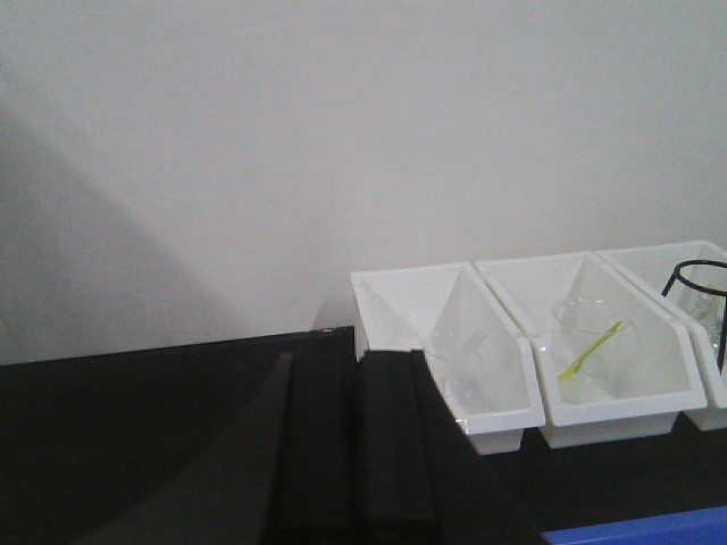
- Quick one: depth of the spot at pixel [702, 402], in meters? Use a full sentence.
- Measured from the camera, the spot at pixel [702, 402] is 0.536m away.
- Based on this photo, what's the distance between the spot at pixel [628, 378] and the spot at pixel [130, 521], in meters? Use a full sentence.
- The spot at pixel [130, 521] lies at a distance from the spot at pixel [628, 378] of about 0.644m.
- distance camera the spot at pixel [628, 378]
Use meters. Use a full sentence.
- The range from the camera to the spot at pixel [628, 378] is 0.612m.
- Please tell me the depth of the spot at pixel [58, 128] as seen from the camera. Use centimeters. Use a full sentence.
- Looking through the camera, the spot at pixel [58, 128] is about 64.3cm away.
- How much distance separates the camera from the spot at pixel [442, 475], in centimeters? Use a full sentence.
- From the lens, the spot at pixel [442, 475] is about 7.8cm away.
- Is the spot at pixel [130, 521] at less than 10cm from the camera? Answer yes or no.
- yes
